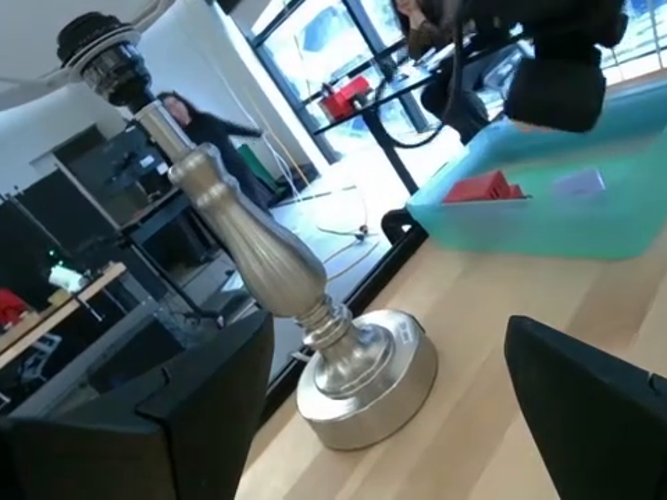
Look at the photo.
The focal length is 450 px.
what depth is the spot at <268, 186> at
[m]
The estimated depth of the spot at <268, 186> from the camera is 5.26 metres.
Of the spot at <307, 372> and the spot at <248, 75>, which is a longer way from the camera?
Between the spot at <307, 372> and the spot at <248, 75>, the more distant from the lens is the spot at <248, 75>.
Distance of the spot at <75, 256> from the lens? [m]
From where the picture was taken, the spot at <75, 256> is about 2.93 metres away.
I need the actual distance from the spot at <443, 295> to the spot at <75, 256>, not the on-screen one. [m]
The spot at <443, 295> and the spot at <75, 256> sit about 3.05 metres from each other.
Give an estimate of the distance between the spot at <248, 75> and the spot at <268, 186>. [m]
The spot at <248, 75> and the spot at <268, 186> are 1.23 metres apart.
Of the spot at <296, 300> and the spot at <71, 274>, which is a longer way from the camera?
Between the spot at <296, 300> and the spot at <71, 274>, the object deeper in the scene is the spot at <71, 274>.
